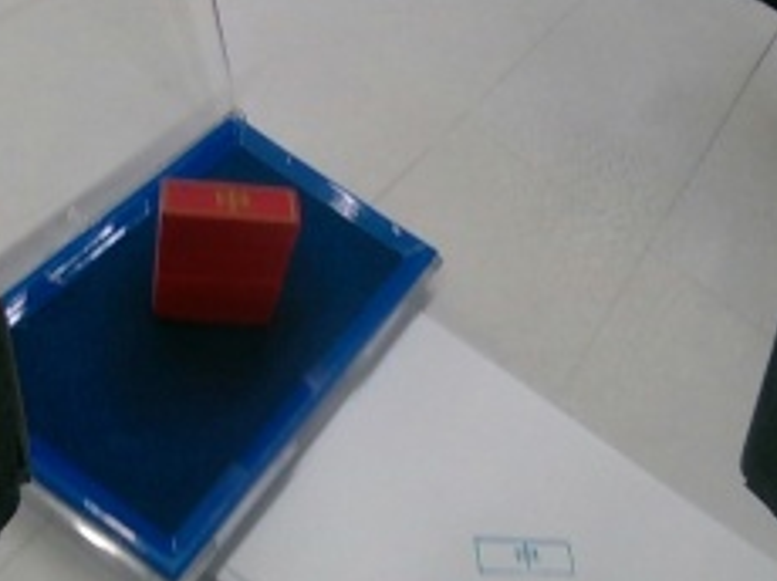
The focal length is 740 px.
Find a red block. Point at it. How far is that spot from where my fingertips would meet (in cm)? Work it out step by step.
Where the fingertips would meet: at (367, 363), depth ≈ 10.8 cm
Red block: at (224, 248), depth ≈ 17.5 cm
Ahead = object depth - fingertip depth = 17.5 - 10.8 = 6.7 cm
Right of the fingertips ≈ -3.1 cm
Down from the fingertips ≈ -3.1 cm
Distance = sqrt(ahead^2 + right^2 + down^2) = sqrt(6.7^2 + (-3.1)^2 + (-3.1)^2) = 8.0 cm
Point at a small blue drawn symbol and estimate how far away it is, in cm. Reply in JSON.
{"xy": [525, 555], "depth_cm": 20.6}
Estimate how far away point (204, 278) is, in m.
0.18
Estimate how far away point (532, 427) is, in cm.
22.9
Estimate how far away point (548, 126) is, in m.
0.31
